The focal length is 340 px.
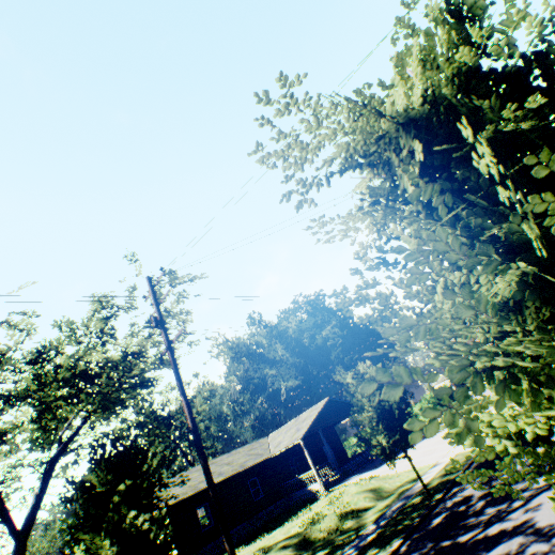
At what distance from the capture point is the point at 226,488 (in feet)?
93.0

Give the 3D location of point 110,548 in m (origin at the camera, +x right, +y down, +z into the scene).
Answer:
(-3.64, 5.90, 7.67)

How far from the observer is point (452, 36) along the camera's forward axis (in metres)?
2.40

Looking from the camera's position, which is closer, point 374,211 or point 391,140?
point 391,140

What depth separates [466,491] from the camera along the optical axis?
13766 millimetres

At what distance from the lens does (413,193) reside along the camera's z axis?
218 cm

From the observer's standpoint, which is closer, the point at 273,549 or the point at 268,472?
the point at 273,549

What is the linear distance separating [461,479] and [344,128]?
2.81 m

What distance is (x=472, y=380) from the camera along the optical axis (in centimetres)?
181

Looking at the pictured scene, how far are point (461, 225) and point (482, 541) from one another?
11.2m

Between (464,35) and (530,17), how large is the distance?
45 cm

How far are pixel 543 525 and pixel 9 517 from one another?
17.7 m

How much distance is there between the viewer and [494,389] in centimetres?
181

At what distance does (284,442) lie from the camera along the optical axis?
3136 cm

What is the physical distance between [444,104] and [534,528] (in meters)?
10.9

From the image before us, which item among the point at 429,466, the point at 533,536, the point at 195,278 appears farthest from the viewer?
the point at 429,466

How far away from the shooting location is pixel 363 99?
312 cm

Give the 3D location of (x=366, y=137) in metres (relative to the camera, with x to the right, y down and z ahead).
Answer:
(0.70, -1.10, 2.65)

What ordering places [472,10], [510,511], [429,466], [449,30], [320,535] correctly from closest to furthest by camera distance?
[472,10]
[449,30]
[510,511]
[320,535]
[429,466]

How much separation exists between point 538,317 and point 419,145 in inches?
54.4

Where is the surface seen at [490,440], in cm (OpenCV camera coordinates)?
(128, 98, 209)

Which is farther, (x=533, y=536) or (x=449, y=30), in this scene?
(x=533, y=536)

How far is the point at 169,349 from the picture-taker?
41.1 feet
